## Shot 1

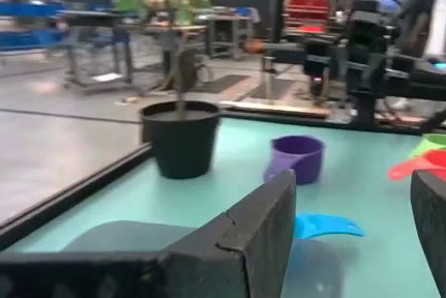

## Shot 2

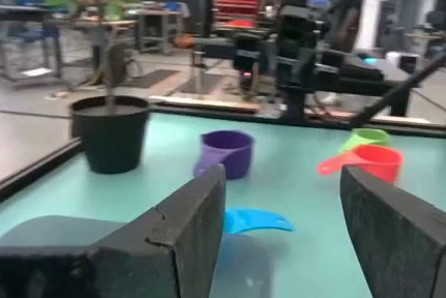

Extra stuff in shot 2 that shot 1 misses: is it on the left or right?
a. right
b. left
a
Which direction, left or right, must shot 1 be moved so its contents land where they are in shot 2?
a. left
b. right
a
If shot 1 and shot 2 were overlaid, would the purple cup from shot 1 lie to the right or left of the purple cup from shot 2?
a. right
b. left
a
